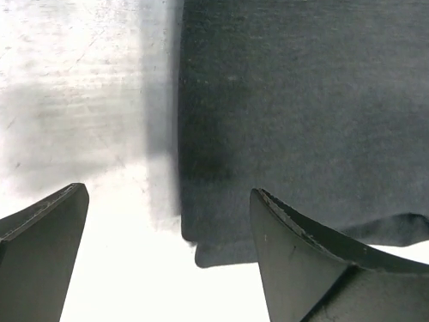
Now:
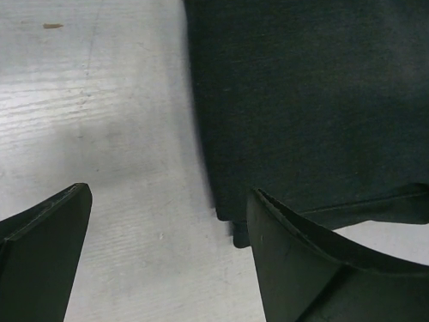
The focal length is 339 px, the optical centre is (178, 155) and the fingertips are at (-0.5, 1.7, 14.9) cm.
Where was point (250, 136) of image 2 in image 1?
[248, 144]
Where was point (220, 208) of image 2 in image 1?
[189, 228]
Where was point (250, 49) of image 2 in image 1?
[281, 20]
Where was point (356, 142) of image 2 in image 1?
[369, 160]
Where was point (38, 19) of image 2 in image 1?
out of view
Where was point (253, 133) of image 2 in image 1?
[252, 141]
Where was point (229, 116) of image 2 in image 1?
[227, 116]
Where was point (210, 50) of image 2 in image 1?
[221, 11]
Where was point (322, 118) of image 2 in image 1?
[340, 125]
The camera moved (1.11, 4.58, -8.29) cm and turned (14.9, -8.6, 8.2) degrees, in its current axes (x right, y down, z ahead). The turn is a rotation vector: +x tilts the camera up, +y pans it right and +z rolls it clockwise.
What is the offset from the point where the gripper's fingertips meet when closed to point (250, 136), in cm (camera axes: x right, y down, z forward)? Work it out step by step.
Match in image 1: (248, 144)
Lens distortion: small
With the camera's turn undone = (248, 144) rotated by (-14.9, 8.6, -8.2) degrees = (310, 220)
Disparity in y = 220 - 136 = 84 px
Pixels from centre = 220 - 155 = 65 px
Depth = (focal length · move down - pixels from centre · move ahead) / disparity = (339 · 4.58 - 65 · (-8.29)) / 84 = (1552.62 - (-538.85)) / 84 = 2091.47 / 84 = 24.9 cm
Right of the camera = (x - centre x) · depth / focal length = (250 - 178) · 24.9 / 339 = 5.3 cm
Down from the camera = (y - centre y) · depth / focal length = (136 - 155) · 24.9 / 339 = -1.4 cm
From the fingertips = (right, down, depth) - fingertips = (5.3, -1.4, 24.9) - (-0.5, 1.7, 14.9) = (5.8, -3.1, 10.0) cm
Between the fingers? no
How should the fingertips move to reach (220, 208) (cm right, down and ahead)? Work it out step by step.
Match in image 1: (189, 228)
Lens distortion: small
With the camera's turn undone = (189, 228) rotated by (-14.9, 8.6, -8.2) degrees = (263, 324)
Disparity in y = 324 - 208 = 116 px
Pixels from centre = 324 - 155 = 169 px
Depth = (focal length · move down - pixels from centre · move ahead) / disparity = (339 · 4.58 - 169 · (-8.29)) / 116 = (1552.62 - (-1401.01)) / 116 = 2953.63 / 116 = 25.5 cm
Right of the camera = (x - centre x) · depth / focal length = (220 - 178) · 25.5 / 339 = 3.2 cm
Down from the camera = (y - centre y) · depth / focal length = (208 - 155) · 25.5 / 339 = 4.0 cm
From the fingertips = (right, down, depth) - fingertips = (3.2, 4.0, 25.5) - (-0.5, 1.7, 14.9) = (3.7, 2.3, 10.6) cm
Between the fingers? no
